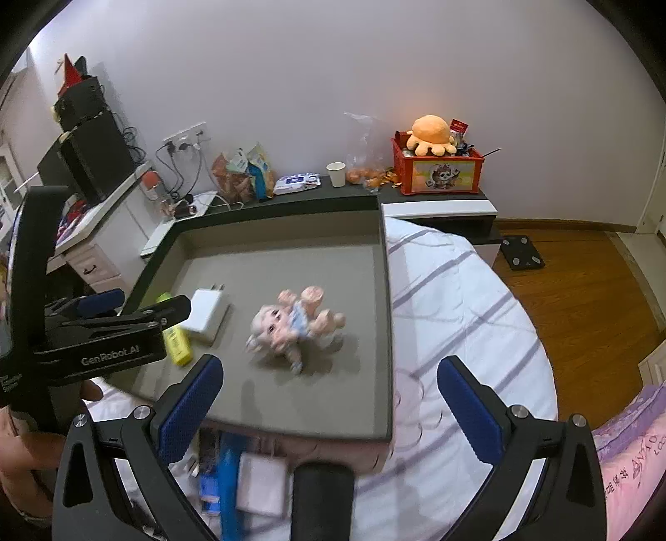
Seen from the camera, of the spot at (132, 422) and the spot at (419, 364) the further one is the spot at (419, 364).
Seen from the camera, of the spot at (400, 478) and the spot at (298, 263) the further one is the spot at (298, 263).
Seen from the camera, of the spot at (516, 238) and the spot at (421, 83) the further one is the spot at (516, 238).
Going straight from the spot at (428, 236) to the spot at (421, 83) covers 34.8 inches.
